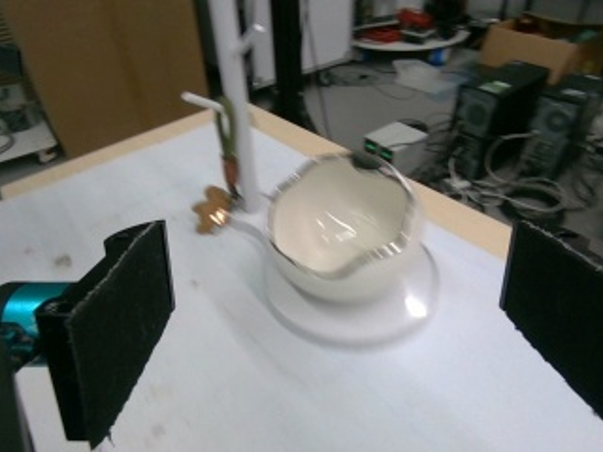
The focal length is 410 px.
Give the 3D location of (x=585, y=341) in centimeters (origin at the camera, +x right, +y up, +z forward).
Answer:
(5.1, -2.1, 7.5)

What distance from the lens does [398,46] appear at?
8.630 ft

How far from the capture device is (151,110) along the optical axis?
6.552 feet

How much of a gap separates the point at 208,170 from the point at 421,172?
4.295 feet

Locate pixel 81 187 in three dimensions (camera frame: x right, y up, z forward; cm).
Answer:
(-29.9, 5.3, 55.1)

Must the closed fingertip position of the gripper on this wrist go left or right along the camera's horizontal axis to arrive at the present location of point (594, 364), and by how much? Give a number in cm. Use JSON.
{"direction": "right", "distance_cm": 4.5}

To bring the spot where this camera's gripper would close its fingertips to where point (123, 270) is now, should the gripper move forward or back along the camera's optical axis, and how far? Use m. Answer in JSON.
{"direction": "back", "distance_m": 0.036}

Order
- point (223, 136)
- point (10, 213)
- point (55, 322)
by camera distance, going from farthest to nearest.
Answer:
point (10, 213) > point (223, 136) > point (55, 322)

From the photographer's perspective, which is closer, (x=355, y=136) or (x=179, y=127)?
(x=179, y=127)

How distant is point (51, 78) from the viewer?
167.5 centimetres

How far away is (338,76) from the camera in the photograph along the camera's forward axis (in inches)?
102.35

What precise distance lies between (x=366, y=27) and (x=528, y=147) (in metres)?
1.505

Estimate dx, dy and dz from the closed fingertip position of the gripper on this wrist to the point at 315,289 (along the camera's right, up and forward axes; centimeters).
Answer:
(0.5, -4.5, 22.0)

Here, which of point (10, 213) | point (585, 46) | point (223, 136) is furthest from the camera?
point (585, 46)

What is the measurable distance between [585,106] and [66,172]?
5.335ft

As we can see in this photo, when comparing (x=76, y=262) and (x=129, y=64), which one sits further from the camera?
(x=129, y=64)

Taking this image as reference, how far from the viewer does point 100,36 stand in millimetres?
1703

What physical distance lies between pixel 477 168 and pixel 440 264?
1.365 metres

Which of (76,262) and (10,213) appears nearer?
(76,262)

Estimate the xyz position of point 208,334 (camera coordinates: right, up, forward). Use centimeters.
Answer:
(-8.2, -9.5, 35.8)

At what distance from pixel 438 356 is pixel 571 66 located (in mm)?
2269

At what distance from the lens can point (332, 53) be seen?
2419 mm

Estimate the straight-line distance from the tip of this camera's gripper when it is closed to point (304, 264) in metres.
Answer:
0.238

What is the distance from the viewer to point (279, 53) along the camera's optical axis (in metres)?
1.436

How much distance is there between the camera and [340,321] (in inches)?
13.68

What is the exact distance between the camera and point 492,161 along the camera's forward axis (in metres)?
1.644

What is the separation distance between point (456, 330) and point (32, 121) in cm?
231.3
